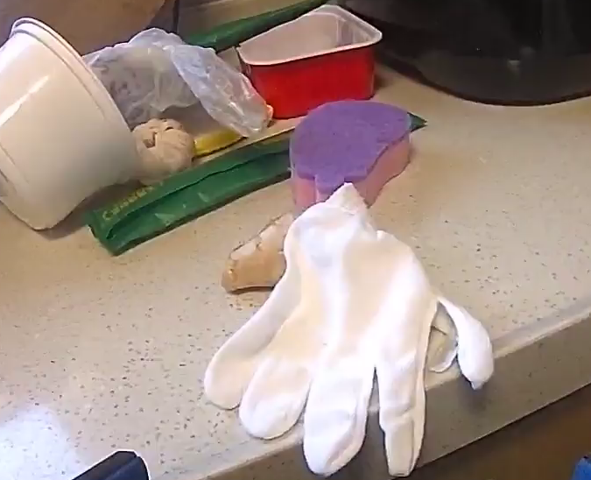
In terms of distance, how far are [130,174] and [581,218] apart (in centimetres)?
28.9

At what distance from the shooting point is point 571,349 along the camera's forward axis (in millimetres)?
286

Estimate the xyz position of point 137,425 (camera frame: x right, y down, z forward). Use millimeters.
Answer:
(-70, 80, 271)

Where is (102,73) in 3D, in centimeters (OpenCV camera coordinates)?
(-13.1, -11.3, 41.5)

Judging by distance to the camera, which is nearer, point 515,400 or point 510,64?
point 515,400

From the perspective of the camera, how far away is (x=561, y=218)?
35.5 centimetres

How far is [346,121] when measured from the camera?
41.9 cm

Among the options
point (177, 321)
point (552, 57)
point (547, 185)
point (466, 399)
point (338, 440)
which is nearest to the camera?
point (338, 440)

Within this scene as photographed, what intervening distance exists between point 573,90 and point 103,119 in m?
0.362

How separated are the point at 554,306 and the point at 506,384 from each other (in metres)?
0.048

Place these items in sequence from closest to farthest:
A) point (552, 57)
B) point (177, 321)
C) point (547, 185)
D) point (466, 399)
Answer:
point (466, 399) < point (177, 321) < point (547, 185) < point (552, 57)

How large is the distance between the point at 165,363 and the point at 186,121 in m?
0.235

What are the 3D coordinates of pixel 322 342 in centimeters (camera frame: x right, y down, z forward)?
(1.2, 4.4, 28.2)

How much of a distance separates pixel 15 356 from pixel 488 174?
1.008 ft

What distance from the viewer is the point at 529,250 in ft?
1.092

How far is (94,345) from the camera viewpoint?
323 mm

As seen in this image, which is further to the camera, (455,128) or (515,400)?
(455,128)

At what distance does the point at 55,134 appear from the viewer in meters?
0.375

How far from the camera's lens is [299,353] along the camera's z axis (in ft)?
0.912

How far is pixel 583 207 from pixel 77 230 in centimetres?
32.9

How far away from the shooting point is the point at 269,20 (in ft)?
1.728

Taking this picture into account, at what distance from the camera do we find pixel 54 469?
10.08 inches

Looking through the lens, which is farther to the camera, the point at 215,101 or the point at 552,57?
the point at 552,57
